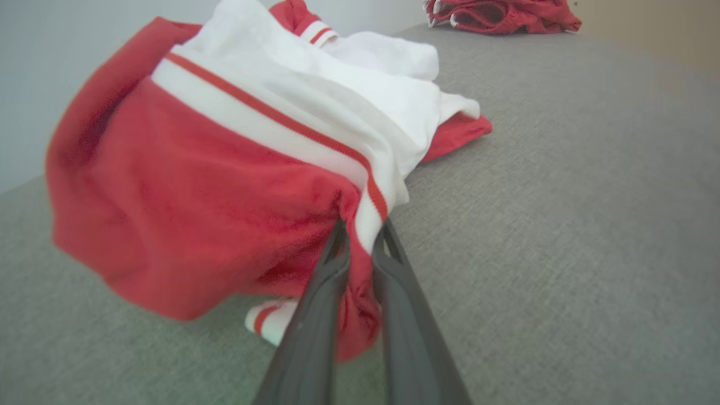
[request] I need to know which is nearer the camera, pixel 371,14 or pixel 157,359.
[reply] pixel 157,359
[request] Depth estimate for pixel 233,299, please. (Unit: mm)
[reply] 118 millimetres
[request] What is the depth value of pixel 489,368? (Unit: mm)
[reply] 96 millimetres
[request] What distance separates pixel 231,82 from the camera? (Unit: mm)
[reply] 117 millimetres
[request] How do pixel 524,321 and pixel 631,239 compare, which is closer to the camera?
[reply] pixel 524,321
